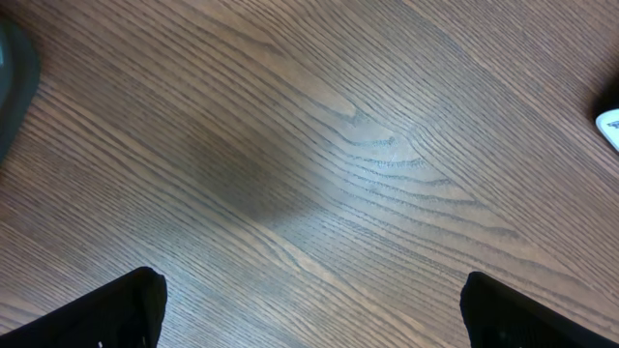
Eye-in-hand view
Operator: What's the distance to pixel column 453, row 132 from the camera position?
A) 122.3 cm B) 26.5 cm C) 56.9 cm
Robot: B)
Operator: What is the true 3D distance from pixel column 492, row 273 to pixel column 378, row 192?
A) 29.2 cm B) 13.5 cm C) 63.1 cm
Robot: B)
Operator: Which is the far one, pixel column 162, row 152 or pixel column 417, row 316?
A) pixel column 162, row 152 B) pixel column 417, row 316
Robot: B)
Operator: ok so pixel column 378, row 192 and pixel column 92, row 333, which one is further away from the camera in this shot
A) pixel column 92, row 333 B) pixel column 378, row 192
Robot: B)
